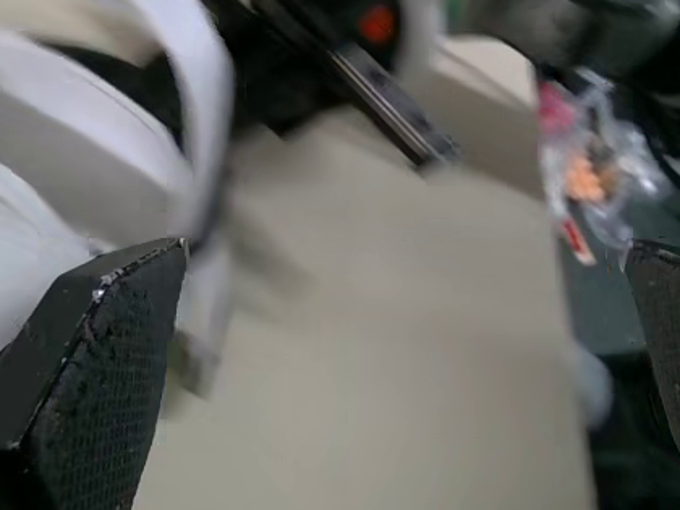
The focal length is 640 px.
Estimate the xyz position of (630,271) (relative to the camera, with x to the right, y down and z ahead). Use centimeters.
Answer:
(4.7, 0.3, 10.2)

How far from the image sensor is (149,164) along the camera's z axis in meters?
0.149

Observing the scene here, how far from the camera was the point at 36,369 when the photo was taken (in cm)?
6.5

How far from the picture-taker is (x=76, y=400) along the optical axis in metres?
0.067

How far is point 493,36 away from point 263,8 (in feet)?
0.368

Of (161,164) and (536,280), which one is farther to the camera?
(536,280)

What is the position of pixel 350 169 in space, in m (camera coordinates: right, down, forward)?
(0.004, -0.035, 0.255)

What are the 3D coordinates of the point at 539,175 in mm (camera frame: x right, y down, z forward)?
(101, -40, 318)

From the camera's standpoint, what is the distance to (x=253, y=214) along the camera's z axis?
0.220 meters

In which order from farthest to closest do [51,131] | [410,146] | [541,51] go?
[541,51], [410,146], [51,131]

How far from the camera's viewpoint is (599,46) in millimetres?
255

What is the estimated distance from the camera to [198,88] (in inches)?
5.53

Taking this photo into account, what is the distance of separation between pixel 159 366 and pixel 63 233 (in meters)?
0.044

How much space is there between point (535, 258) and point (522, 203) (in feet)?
0.101

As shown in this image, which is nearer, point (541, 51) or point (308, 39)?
point (308, 39)

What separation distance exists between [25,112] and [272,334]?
0.320 feet

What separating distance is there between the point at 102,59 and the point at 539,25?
0.167m

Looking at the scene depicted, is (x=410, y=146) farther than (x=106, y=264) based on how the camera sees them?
Yes

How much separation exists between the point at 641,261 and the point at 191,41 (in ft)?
0.332

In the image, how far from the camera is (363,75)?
0.597ft

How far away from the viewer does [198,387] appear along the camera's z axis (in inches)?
7.01

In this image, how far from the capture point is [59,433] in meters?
0.064

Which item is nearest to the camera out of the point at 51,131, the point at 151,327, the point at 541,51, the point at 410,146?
the point at 151,327
